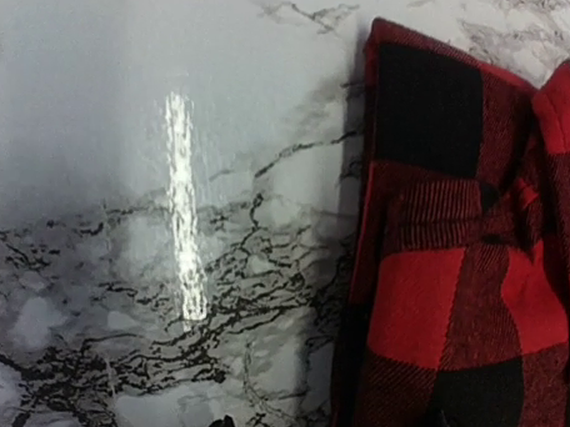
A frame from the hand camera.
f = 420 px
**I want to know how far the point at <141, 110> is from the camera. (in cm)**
10.7 cm.

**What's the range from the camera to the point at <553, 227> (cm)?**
12.2 cm.

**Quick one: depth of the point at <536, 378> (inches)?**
4.3 in.

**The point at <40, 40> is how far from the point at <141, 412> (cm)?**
10.5 cm.

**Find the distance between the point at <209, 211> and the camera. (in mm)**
113 mm.

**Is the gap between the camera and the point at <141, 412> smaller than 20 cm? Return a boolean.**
True

